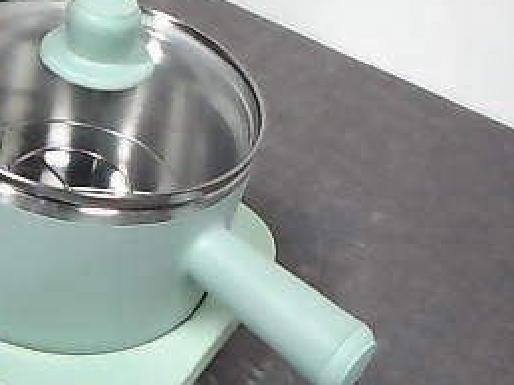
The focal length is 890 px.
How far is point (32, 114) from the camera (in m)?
0.414
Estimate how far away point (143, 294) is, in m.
0.377
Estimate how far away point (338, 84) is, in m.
0.731
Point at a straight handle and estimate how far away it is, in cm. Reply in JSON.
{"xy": [278, 310], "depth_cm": 35.5}
